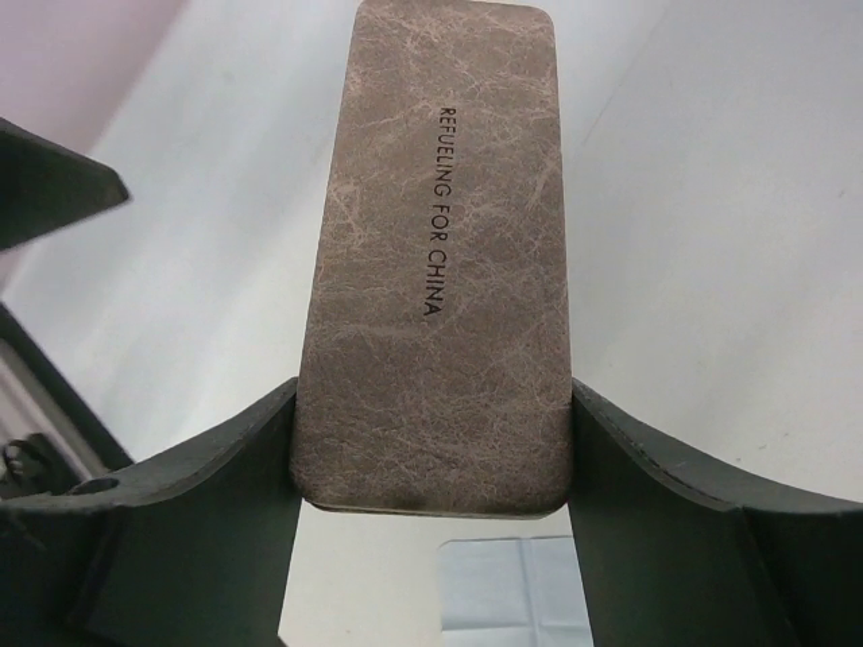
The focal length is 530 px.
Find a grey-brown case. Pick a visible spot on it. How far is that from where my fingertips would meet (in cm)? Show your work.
Where the fingertips would meet: pixel (433, 386), depth ~ 14.9 cm
Grey-brown case: pixel (436, 387), depth ~ 12.4 cm
Ahead = object depth - fingertip depth = 12.4 - 14.9 = -2.5 cm
Right of the fingertips ~ 0.1 cm
Down from the fingertips ~ -0.3 cm
Straight-line distance = sqrt(ahead**2 + right**2 + down**2) = sqrt((-2.5)**2 + 0.1**2 + (-0.3)**2) = 2.5 cm
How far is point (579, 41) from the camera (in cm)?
38.8
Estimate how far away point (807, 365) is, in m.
0.31
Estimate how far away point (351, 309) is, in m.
0.13
